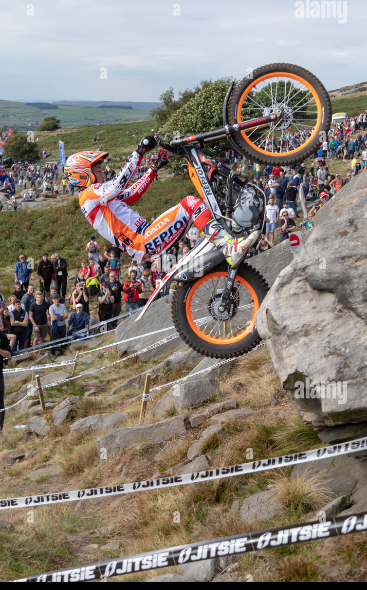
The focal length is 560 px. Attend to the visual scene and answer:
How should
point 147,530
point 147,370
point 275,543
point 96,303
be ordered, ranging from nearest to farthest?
point 275,543 → point 147,530 → point 147,370 → point 96,303

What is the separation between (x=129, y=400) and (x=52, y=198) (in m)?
35.1

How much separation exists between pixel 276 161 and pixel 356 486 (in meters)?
3.94

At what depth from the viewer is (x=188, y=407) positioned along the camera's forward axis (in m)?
8.44

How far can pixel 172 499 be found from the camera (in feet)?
19.8

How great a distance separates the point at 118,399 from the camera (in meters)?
10.8

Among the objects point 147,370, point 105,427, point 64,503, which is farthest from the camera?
point 147,370

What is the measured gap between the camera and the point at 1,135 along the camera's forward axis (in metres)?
63.9

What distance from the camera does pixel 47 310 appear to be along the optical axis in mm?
14850

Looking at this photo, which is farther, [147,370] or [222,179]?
[147,370]

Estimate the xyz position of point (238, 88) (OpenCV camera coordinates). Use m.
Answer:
(0.69, -2.60, 6.96)

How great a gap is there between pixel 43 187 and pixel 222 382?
132ft

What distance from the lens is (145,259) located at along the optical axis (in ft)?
25.4

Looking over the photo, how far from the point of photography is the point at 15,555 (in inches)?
211

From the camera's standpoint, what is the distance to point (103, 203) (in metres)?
7.49

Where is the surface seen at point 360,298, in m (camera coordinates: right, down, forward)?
(1.43, 0.03, 4.51)

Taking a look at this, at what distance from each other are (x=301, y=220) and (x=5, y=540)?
51.5 ft

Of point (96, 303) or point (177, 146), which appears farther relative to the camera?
point (96, 303)

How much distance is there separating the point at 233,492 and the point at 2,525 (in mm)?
2433

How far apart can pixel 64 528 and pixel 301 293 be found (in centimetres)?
379

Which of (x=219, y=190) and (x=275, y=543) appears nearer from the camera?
(x=275, y=543)

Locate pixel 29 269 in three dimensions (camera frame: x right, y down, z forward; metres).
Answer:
(-5.41, -0.88, 19.52)

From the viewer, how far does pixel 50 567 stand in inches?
214
